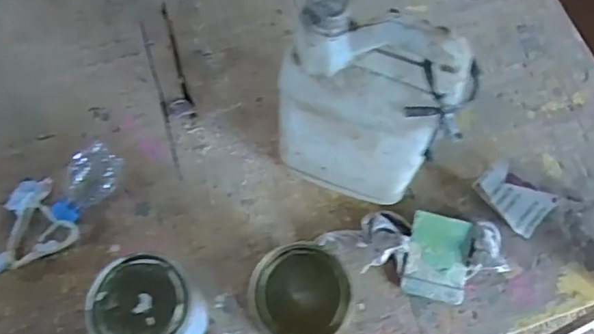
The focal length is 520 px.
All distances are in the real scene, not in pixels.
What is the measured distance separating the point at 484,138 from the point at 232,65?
15.92 inches

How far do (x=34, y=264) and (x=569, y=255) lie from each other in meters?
0.720

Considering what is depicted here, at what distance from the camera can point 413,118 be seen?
497 mm

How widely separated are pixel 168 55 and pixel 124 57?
0.213 ft

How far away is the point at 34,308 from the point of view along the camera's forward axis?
659 millimetres

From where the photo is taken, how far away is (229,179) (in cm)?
74.4

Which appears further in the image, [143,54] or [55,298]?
[143,54]

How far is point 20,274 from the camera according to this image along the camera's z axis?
2.252ft

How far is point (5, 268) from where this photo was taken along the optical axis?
0.674 meters

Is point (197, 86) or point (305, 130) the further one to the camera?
point (197, 86)

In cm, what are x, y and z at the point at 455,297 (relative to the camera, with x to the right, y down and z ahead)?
(20.6, 16.9, 67.6)

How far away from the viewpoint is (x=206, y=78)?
805 millimetres

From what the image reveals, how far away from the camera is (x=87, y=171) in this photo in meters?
0.699

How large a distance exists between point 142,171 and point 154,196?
46mm

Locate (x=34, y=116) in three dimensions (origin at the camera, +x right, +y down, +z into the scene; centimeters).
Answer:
(-38.3, -7.4, 77.3)

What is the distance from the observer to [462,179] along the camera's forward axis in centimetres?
73.9

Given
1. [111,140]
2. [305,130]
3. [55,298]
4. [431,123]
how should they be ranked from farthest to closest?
[111,140]
[55,298]
[305,130]
[431,123]

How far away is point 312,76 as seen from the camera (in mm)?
503

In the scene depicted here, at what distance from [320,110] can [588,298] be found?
0.459 m

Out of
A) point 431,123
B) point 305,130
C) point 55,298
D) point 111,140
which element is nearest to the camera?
point 431,123

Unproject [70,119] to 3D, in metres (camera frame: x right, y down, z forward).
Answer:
(-0.331, -0.070, 0.771)

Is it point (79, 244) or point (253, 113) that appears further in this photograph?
point (253, 113)

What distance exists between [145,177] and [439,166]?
0.416m
